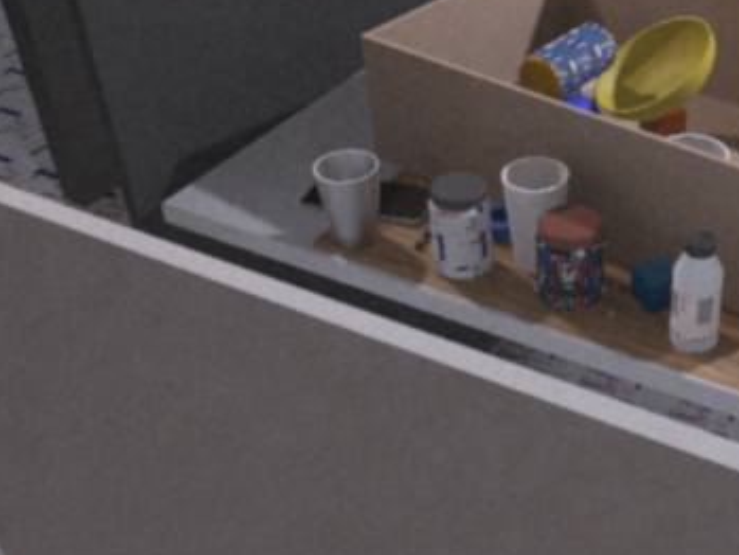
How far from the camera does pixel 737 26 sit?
1.414 metres

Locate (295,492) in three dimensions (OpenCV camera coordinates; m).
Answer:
(-0.058, 0.173, 0.911)

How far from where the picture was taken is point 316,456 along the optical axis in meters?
0.862

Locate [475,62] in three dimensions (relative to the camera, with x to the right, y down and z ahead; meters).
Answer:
(0.146, -0.298, 1.529)

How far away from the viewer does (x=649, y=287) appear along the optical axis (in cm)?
112.1

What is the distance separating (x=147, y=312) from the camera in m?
0.892

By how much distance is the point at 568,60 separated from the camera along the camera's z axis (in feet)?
4.330

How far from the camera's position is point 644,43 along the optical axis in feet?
4.605

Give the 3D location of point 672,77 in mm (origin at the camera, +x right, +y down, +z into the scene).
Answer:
(383, -255, 1374)

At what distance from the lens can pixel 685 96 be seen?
50.40 inches

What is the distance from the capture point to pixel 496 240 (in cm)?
127.9

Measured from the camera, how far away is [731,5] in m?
1.406
